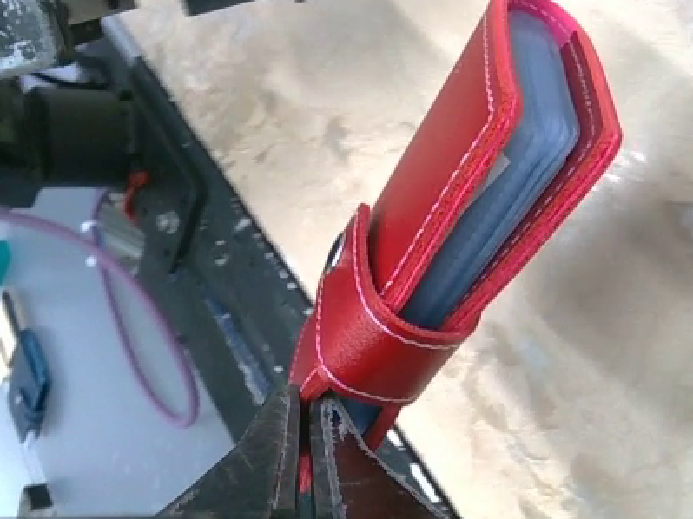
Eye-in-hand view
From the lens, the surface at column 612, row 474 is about 20.9 cm away.
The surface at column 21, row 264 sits 71.2 cm from the camera.
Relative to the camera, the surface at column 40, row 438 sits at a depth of 71.5 cm.
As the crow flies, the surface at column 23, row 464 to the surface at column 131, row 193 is 49.7 cm.
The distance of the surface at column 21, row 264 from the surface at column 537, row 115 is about 71.6 cm.
